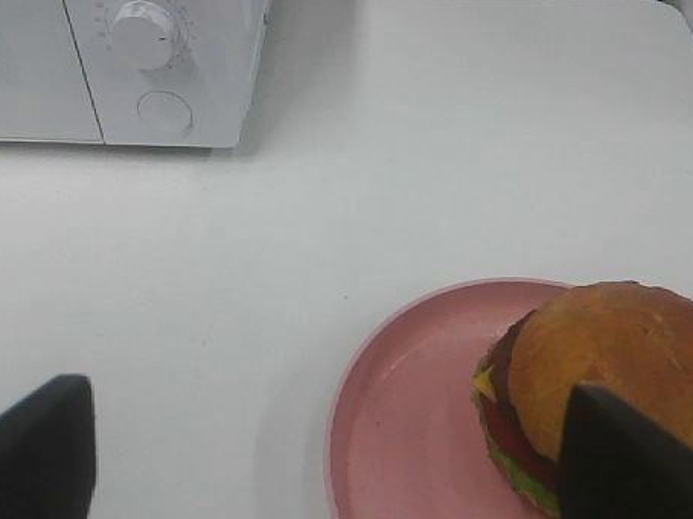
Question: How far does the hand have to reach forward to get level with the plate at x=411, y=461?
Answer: The plate at x=411, y=461 is 0.196 m ahead.

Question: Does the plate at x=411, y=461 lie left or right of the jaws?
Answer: My answer: right.

